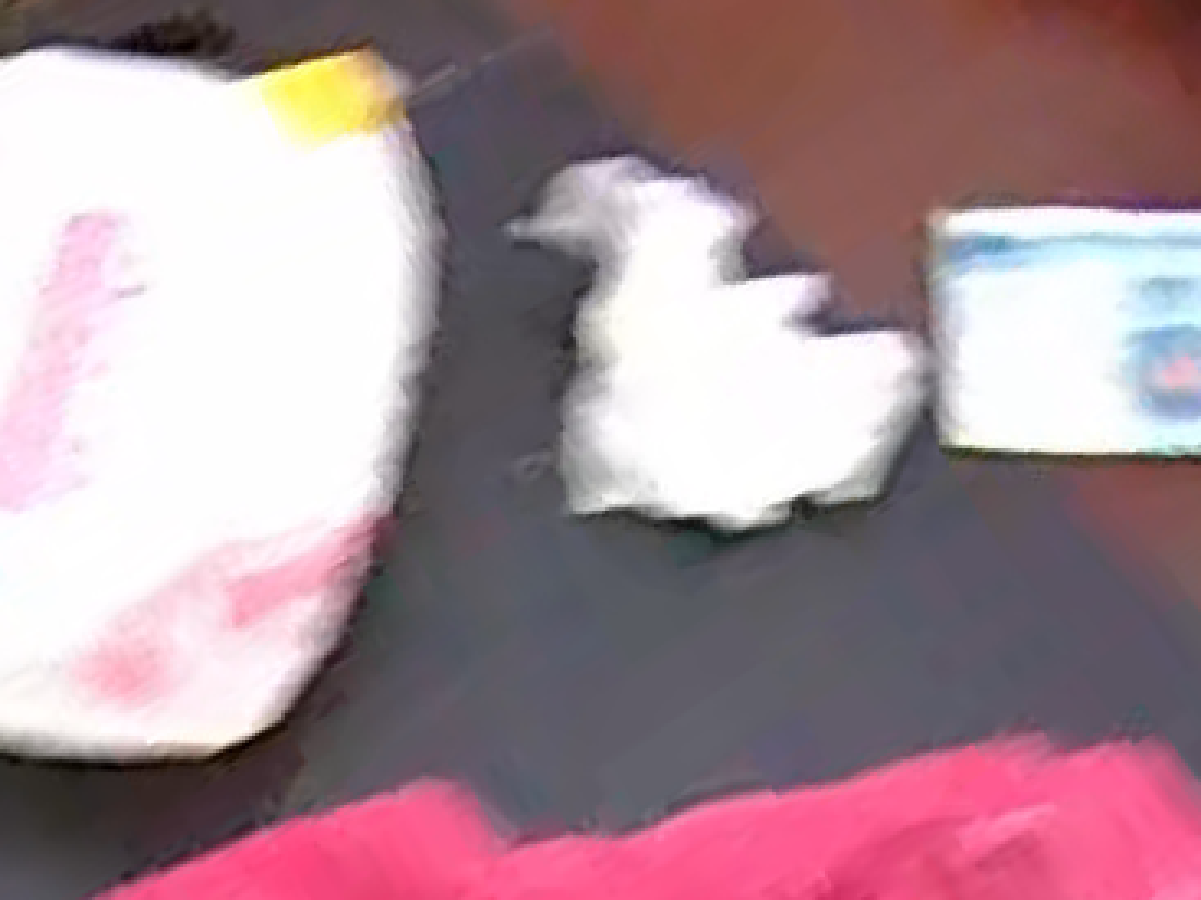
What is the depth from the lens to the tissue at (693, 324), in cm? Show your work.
Edge pixels: (572, 364), (928, 364)
Real size parallel to the image plane ≈ 7.9 cm
Size in pixels = 928 - 572 = 356 px
Focal length ≈ 2400 px
Distance from the camera = focal length · real size / size in pixels = 2400 · 7.9 / 356 = 53.3 cm
